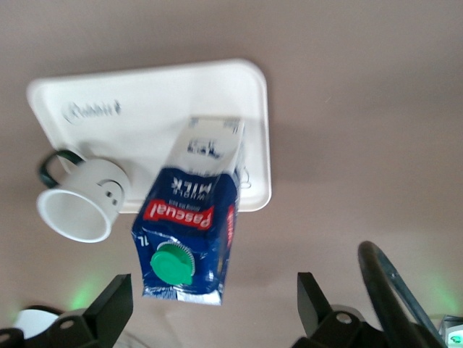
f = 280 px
<question>Would the cup be in the half of this photo touching the neighbouring image if the neighbour went on the right?</question>
<answer>No.</answer>
<question>Should a gripper that must stay clear of the cup avoid moving right from the green cap near (x=172, y=261), as seen by the camera?</question>
<answer>No.</answer>
<question>Should the robot plan a narrower path for the cup than for the green cap near (x=172, y=261)?</question>
<answer>No.</answer>
<question>If the photo is revealed on screen with an upward wipe, which of the cup or the green cap near (x=172, y=261) shows up first?</question>
<answer>The green cap.</answer>
<question>Using top-left origin pixel coordinates, which of the cup or the green cap near (x=172, y=261) has the minimum vertical coordinate?</question>
<answer>The cup.</answer>
